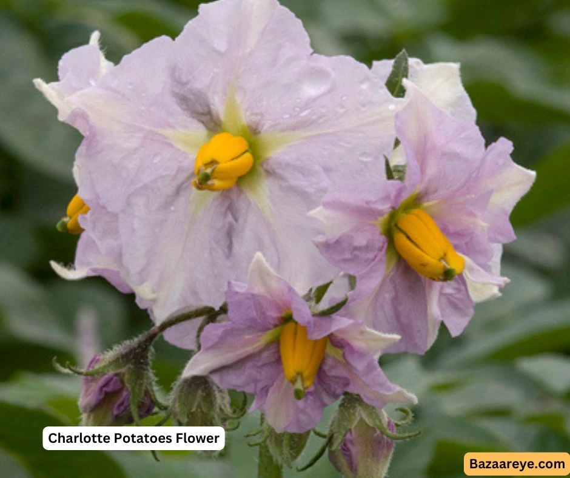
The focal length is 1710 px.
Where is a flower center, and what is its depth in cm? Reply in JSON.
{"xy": [300, 356], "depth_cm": 20.6}
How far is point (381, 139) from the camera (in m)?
0.206
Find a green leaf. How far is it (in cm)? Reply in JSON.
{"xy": [398, 75], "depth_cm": 21.7}
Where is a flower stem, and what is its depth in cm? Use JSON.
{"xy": [188, 317], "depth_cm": 21.8}
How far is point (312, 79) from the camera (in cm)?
20.8
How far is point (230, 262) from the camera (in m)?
0.211
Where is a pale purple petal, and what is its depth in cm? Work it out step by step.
Pixel: (438, 147)
Endpoints: (405, 82), (461, 188)
Span in the image = sqrt((461 - 405)^2 + (188 - 82)^2) = 120 px
True span ≈ 1.4 cm
Depth = focal length * true span / span in the image = 1710 * 1.4 / 120 = 19.9 cm
